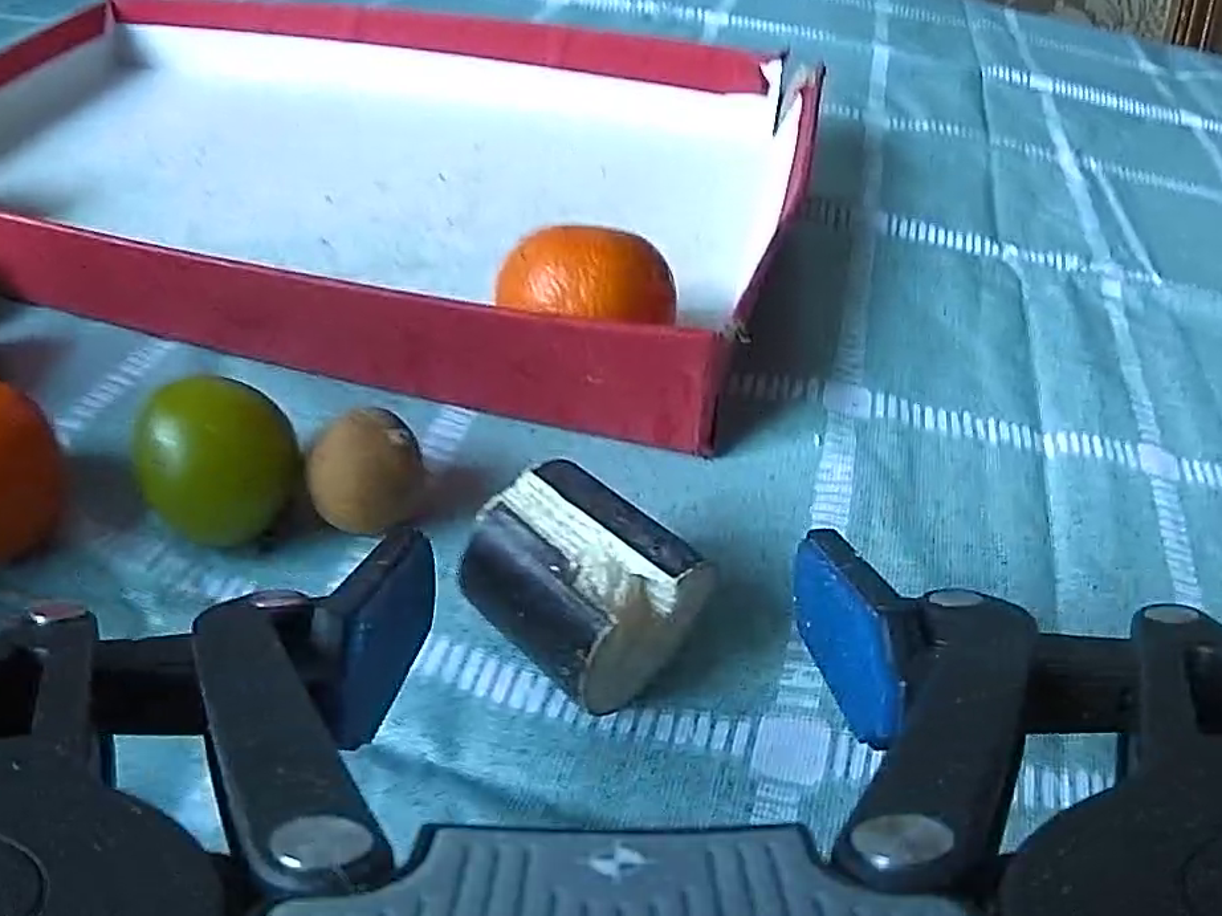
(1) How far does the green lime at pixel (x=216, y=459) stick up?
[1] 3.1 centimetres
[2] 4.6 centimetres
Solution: 1
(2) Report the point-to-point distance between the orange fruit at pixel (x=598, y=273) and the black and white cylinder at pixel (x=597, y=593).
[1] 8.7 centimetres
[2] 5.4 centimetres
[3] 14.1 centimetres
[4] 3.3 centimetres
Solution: 1
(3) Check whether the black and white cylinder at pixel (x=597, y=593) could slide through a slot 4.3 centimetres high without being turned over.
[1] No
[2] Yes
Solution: 2
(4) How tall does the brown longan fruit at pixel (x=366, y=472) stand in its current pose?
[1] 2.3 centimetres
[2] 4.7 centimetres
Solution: 1
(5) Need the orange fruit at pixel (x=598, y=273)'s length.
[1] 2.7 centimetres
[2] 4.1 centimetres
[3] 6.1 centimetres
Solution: 2
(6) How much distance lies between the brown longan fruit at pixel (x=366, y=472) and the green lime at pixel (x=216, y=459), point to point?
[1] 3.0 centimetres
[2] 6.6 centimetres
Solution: 1
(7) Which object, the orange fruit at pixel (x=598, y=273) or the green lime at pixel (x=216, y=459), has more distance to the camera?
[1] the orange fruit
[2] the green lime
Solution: 1
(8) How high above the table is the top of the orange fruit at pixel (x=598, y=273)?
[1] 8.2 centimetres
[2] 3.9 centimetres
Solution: 2
